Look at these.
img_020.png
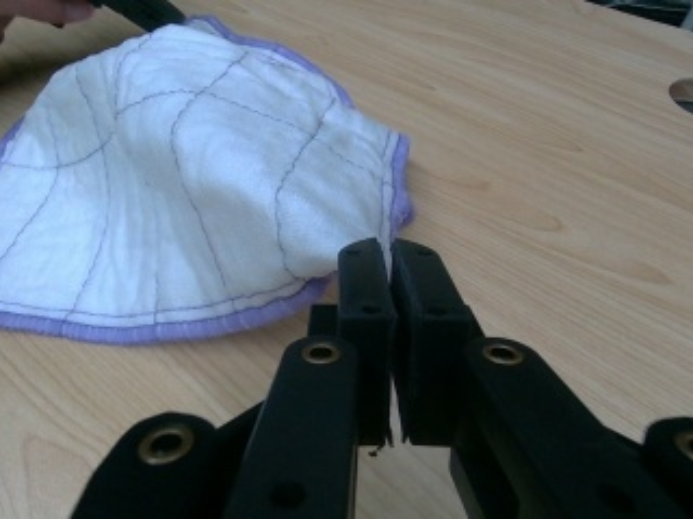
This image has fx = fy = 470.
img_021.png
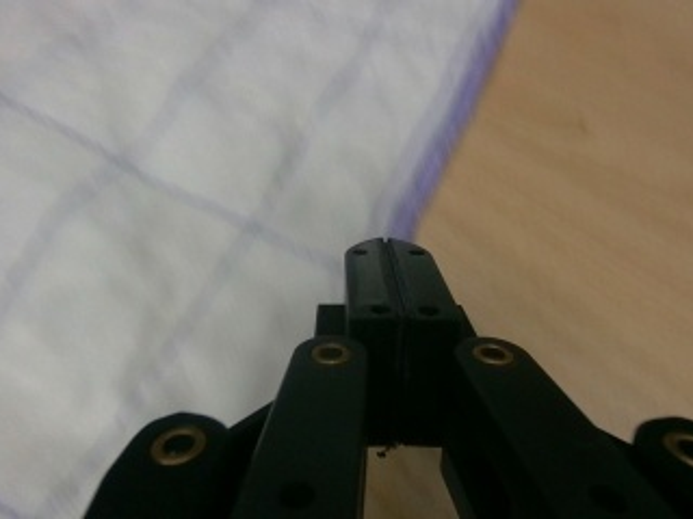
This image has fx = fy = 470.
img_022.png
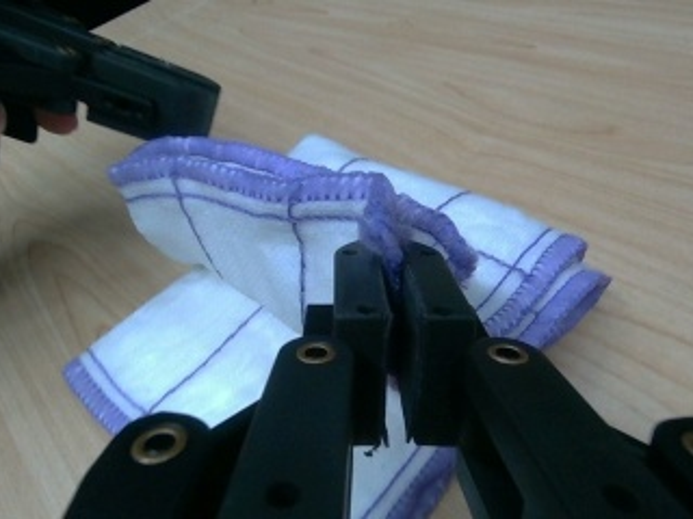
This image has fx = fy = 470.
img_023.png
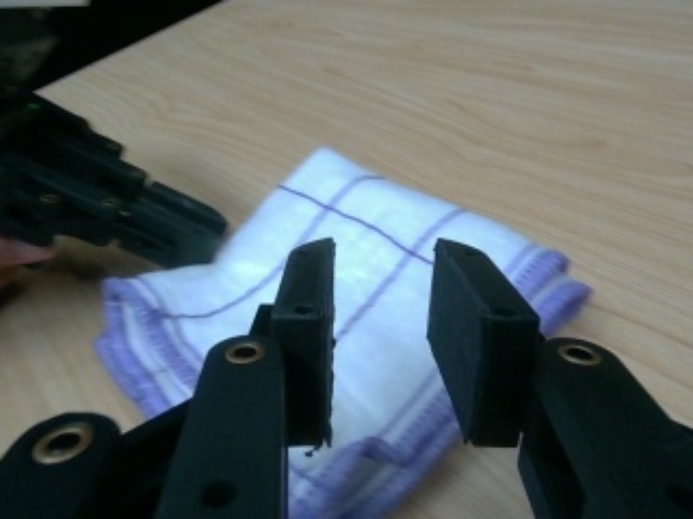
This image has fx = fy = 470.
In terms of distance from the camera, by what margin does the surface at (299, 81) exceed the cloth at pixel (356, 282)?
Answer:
18.7 cm
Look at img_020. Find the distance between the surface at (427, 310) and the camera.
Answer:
7.9 cm
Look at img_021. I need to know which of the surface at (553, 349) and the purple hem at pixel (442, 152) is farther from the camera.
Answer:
the purple hem at pixel (442, 152)
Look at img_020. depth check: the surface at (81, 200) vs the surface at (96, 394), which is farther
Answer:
the surface at (81, 200)
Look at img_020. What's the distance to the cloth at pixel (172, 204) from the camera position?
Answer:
19.4 cm
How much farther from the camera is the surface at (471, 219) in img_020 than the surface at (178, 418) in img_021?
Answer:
17.2 cm
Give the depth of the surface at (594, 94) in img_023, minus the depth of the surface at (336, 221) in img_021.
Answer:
14.0 cm
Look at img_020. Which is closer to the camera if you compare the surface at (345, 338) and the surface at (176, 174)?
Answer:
the surface at (345, 338)
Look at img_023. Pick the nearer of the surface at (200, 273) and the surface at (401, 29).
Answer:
the surface at (200, 273)
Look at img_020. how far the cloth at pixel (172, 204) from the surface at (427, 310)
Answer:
14.8 cm
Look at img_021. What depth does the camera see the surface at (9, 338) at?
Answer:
11.4 cm
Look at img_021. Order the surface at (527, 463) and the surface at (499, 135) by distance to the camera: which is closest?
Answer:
the surface at (527, 463)
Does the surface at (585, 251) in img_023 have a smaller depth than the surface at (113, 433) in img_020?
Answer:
no
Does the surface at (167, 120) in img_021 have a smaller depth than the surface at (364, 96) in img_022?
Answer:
yes
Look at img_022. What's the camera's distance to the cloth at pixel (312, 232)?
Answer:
11.9 cm
